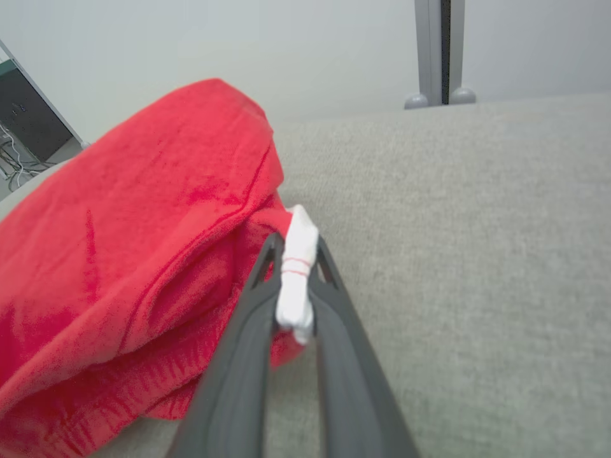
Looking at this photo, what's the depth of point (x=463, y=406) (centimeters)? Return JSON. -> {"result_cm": 10.4}
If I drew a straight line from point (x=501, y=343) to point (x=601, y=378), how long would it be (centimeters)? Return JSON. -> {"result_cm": 3.0}
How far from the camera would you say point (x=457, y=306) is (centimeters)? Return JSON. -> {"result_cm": 12.8}
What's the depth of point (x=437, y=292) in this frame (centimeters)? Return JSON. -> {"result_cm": 13.5}
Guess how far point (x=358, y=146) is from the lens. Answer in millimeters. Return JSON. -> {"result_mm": 245}
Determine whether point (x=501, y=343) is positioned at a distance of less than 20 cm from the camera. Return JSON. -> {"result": true}
